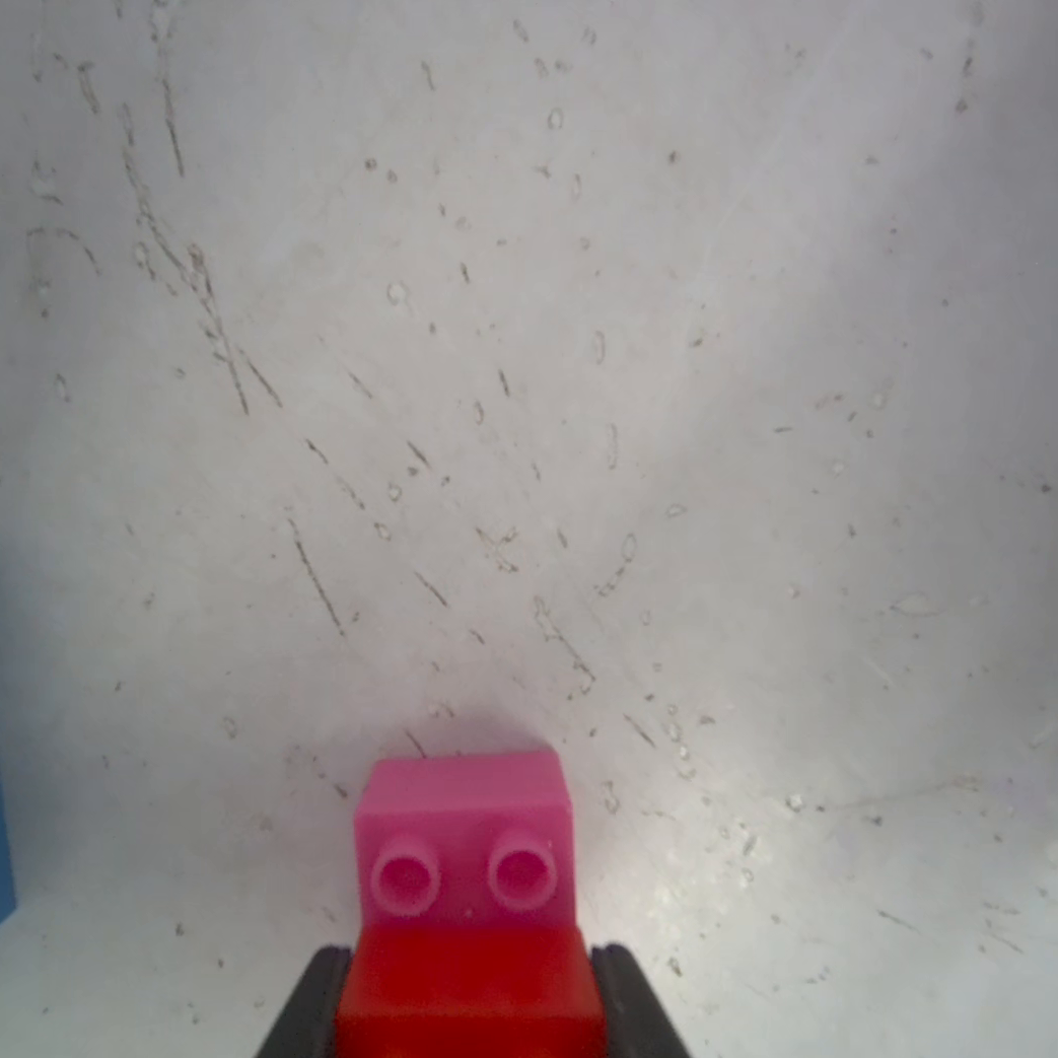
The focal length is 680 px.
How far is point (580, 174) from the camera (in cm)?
10.4
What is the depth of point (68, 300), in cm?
10.8
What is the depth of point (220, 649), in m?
0.114
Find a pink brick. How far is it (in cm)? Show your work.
Location: (463, 830)
Edges: (356, 849), (571, 837)
Size in pixels = √((571 - 356)² + (849 - 837)²) = 215 px
Physical size ≈ 3.0 cm
Distance from the camera = focal length × physical size / size in pixels = 680 × 3.0 / 215 = 9.5 cm
